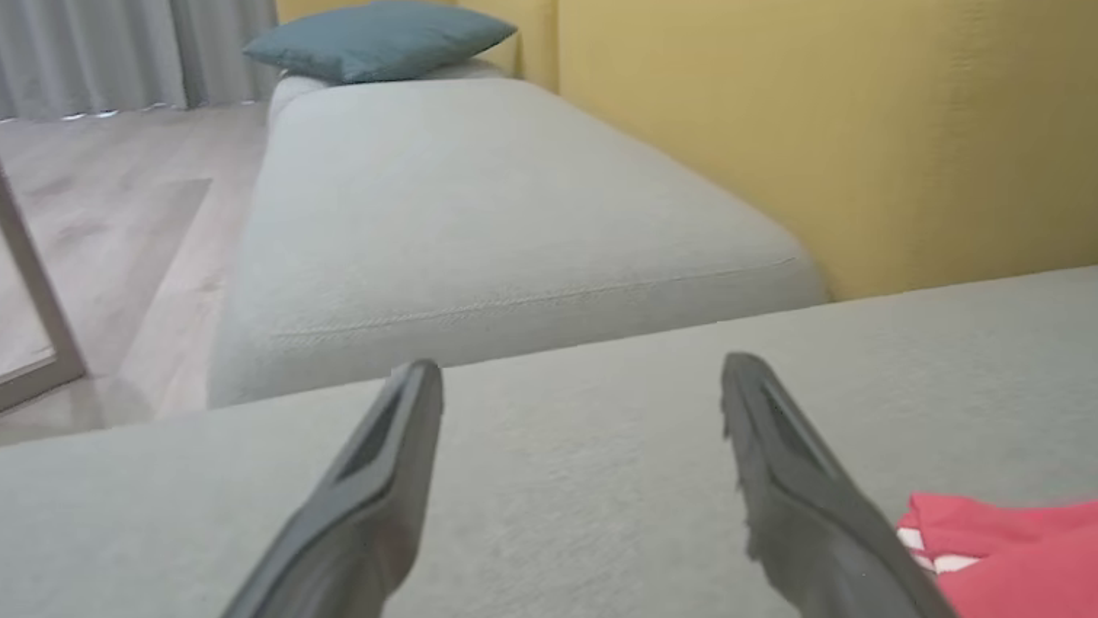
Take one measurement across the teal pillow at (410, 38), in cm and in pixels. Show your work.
True size ≈ 65.6 cm
Opposite edges: (244, 50), (514, 31)
Size in the image = √((514 − 244)² + (50 − 31)²) = 271 px
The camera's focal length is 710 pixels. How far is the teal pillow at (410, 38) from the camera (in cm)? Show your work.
Depth = focal length × true size / size in the image = 710 × 65.6 / 271 = 171.9 cm
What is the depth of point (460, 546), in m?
0.280
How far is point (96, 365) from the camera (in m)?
1.178
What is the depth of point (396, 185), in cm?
77.3
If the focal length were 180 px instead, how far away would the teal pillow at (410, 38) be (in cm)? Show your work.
Depth = focal length × true size / size in the image = 180 × 65.6 / 271 = 43.6 cm
